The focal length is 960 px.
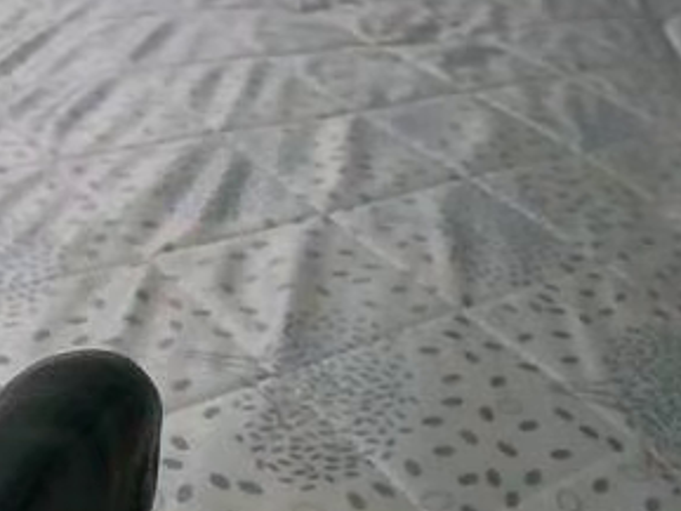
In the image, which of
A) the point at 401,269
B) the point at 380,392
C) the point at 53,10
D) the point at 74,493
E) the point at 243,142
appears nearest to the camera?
the point at 74,493

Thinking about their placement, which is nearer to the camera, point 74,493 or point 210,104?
point 74,493

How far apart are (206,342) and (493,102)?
33.0 cm

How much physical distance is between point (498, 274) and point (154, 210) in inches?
6.67

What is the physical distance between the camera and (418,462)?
342 mm

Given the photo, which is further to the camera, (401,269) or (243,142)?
(243,142)

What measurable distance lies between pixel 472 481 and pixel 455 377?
0.196 ft

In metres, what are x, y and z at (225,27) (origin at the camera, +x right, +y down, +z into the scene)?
(-0.081, -0.161, 0.709)

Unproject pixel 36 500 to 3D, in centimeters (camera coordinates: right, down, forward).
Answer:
(-2.3, 1.9, 7.2)

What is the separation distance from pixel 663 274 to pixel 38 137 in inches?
13.20

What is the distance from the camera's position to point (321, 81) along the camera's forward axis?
2.110ft

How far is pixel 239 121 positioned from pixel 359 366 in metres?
0.233

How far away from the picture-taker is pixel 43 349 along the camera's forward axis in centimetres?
37.6

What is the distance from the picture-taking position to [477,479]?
337mm

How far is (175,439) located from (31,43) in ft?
1.270

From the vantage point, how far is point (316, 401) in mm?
366

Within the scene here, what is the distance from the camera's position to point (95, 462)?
83mm

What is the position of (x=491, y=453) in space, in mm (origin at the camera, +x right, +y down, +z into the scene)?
(56, 74, 349)

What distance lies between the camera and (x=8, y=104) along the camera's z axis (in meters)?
0.563

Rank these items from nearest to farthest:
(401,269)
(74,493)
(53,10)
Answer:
(74,493)
(401,269)
(53,10)

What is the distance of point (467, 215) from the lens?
0.509m

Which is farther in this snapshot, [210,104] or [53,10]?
[53,10]

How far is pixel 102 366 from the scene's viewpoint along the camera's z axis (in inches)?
3.79
